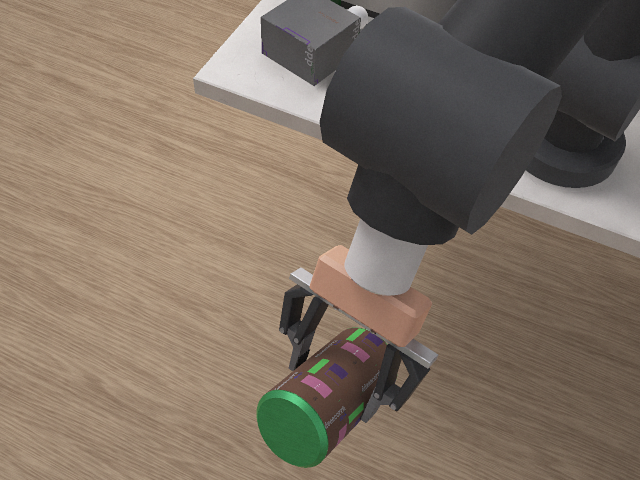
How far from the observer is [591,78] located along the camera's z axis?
0.718 meters

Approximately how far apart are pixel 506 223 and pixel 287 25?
98.6 centimetres

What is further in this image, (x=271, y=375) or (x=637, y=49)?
(x=271, y=375)

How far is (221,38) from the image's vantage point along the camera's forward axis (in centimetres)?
206.1

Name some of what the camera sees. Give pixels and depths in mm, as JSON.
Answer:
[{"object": "box", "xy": [308, 36], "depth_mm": 869}]

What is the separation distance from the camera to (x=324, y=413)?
0.503 metres

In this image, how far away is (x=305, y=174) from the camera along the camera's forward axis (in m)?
1.760

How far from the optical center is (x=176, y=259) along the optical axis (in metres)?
1.592

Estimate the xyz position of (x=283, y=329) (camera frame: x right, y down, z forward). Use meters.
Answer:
(-0.030, 0.072, 0.553)

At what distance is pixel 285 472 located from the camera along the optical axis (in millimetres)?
1317

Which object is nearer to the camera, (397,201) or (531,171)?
(397,201)

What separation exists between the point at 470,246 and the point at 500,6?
1273mm

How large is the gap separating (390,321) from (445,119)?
0.165 metres

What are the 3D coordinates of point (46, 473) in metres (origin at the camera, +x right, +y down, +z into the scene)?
(-0.519, 0.443, 1.298)

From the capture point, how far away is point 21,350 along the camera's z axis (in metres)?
1.442

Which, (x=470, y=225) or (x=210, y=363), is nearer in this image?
(x=470, y=225)

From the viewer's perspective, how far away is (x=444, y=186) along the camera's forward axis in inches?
15.53

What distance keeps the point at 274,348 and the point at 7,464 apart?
1.837 feet
